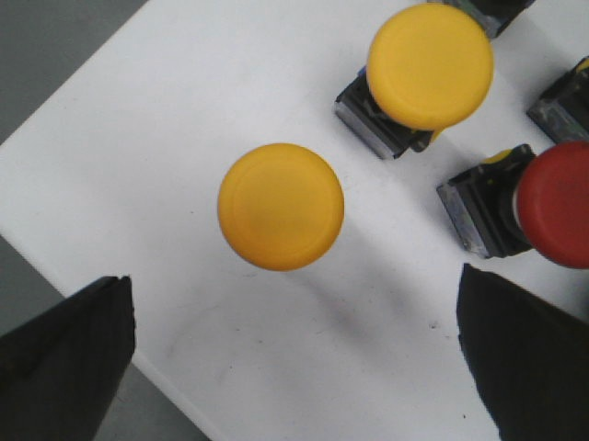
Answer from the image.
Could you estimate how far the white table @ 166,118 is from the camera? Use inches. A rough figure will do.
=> 8 inches.
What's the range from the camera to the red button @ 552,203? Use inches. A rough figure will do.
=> 5 inches.
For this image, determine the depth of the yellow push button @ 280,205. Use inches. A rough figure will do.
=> 5 inches.
